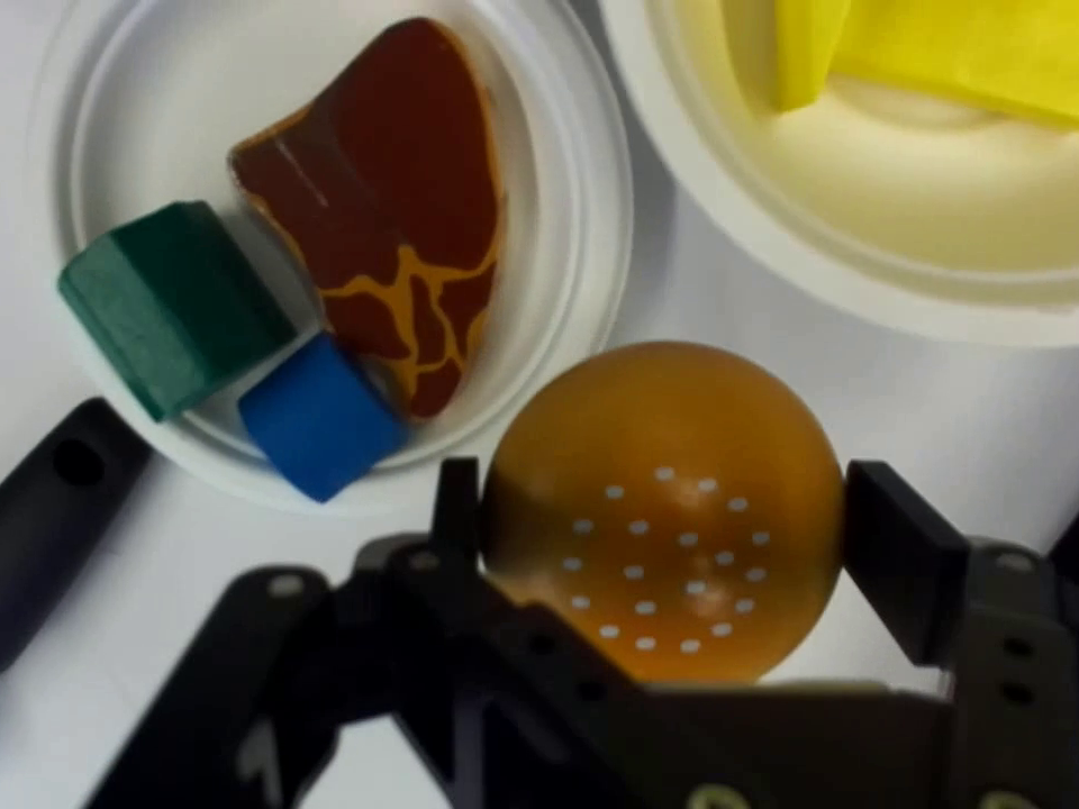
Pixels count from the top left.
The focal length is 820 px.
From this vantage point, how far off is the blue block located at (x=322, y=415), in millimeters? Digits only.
199

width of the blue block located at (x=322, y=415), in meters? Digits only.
0.031

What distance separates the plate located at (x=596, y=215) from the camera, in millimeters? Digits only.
190

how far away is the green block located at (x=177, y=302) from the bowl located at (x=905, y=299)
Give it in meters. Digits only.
0.157

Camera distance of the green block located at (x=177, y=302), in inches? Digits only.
7.3

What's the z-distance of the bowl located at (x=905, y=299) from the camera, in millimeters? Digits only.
172

